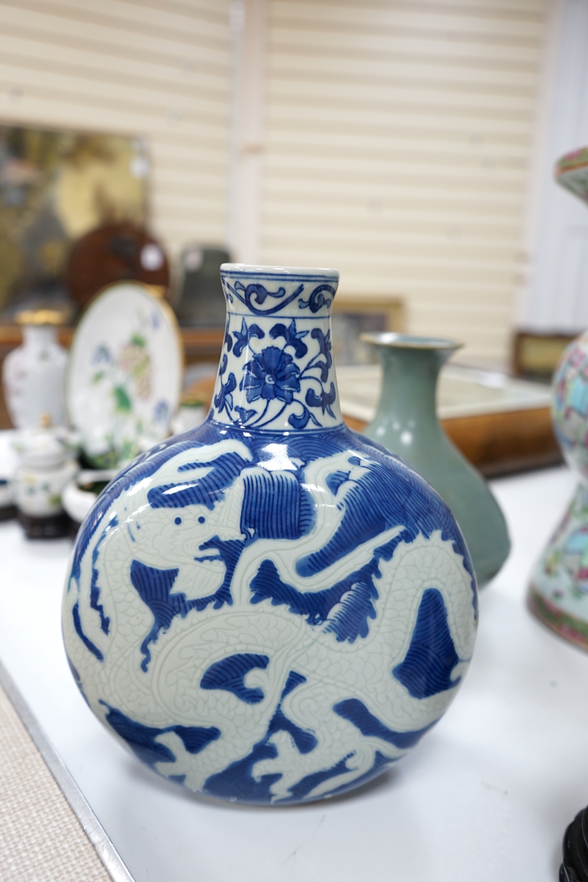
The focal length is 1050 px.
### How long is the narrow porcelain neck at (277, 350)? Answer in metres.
Approx. 0.094 meters

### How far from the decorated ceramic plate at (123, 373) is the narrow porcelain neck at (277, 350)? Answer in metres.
Approx. 0.524 meters

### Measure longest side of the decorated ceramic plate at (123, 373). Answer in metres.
Approx. 0.195 meters

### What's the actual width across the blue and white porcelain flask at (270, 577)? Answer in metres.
Approx. 0.226 meters

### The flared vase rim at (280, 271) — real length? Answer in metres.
Approx. 0.066 meters

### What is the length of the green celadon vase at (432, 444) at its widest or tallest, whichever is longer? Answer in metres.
Approx. 0.205 meters

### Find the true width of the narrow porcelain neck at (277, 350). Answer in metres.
Approx. 0.063 meters

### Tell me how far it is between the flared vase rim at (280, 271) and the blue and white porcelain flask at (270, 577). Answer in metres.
Approx. 0.170 meters

